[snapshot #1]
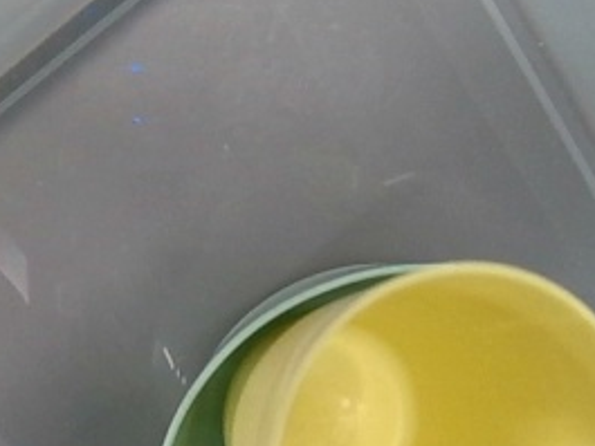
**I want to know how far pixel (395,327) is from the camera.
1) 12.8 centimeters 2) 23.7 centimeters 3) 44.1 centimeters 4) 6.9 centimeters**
2) 23.7 centimeters

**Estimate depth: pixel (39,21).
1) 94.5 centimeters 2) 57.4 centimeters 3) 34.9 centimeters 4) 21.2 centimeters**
4) 21.2 centimeters

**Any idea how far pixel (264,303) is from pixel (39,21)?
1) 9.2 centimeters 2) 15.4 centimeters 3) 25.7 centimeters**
1) 9.2 centimeters

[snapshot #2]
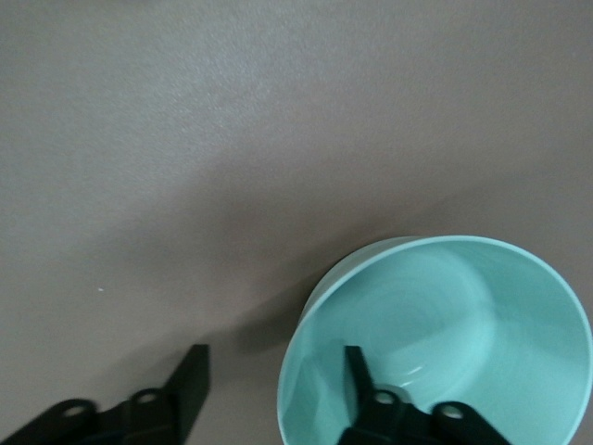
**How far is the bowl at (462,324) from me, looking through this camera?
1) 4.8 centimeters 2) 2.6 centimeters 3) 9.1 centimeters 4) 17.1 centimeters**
4) 17.1 centimeters

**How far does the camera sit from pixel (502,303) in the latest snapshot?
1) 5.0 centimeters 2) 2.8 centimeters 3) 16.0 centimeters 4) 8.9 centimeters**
3) 16.0 centimeters

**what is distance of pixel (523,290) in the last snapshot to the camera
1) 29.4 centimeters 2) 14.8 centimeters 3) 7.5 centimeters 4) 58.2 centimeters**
2) 14.8 centimeters

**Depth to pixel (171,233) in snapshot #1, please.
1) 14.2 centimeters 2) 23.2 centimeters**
2) 23.2 centimeters

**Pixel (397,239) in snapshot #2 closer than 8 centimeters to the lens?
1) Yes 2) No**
2) No

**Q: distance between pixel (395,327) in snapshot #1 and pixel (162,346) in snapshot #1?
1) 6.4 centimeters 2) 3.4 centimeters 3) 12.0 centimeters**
1) 6.4 centimeters

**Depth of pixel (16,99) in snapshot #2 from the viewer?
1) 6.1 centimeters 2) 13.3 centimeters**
2) 13.3 centimeters

